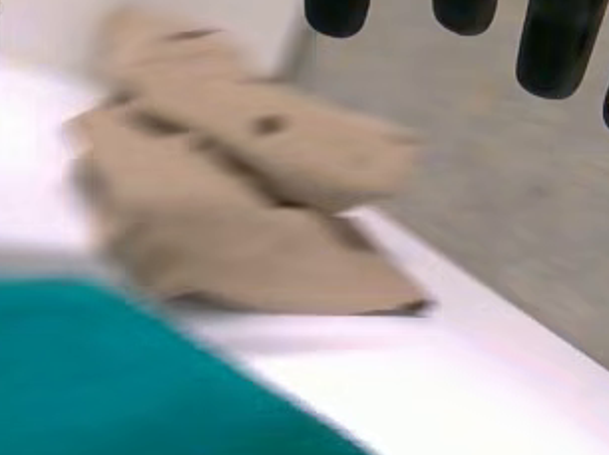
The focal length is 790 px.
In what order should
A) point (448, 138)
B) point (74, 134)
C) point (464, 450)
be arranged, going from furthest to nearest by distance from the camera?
point (448, 138) > point (74, 134) > point (464, 450)

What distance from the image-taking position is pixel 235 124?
1.703ft

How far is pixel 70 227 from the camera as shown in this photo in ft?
1.430

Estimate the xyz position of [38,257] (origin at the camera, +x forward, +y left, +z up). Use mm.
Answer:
(389, 131, -15)

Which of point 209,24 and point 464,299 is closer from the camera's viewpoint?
point 464,299

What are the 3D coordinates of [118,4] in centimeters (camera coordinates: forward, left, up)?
(77.6, 17.8, 21.2)

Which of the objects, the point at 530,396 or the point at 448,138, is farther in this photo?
the point at 448,138

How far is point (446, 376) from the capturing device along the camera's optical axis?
46.7 centimetres

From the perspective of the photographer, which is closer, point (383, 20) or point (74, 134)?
point (74, 134)

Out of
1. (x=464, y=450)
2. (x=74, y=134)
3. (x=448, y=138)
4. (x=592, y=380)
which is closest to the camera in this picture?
(x=464, y=450)

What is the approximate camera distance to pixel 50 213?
44.4cm

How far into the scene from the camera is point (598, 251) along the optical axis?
2.218 feet

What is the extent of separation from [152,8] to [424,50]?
276 mm

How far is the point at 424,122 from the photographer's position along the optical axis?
810mm

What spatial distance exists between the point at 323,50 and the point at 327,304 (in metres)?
0.503

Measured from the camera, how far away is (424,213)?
79.9 centimetres

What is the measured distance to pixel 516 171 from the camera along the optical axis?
735 millimetres

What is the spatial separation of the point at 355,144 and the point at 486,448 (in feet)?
0.728

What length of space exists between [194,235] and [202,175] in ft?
0.147

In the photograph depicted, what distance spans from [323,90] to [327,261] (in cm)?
44.0

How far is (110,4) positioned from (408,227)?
0.361 meters

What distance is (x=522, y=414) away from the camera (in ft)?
1.516

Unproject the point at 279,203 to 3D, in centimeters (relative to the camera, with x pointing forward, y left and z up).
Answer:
(52.9, 1.6, 1.5)
